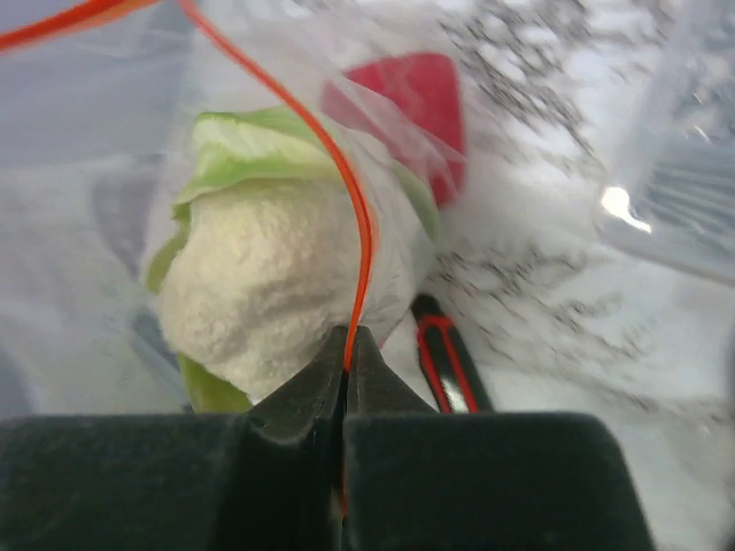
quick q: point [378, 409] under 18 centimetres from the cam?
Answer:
yes
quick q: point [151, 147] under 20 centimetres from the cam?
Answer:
no
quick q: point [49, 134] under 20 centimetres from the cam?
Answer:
no
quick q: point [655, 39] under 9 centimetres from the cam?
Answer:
no
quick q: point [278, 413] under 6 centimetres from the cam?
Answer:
no
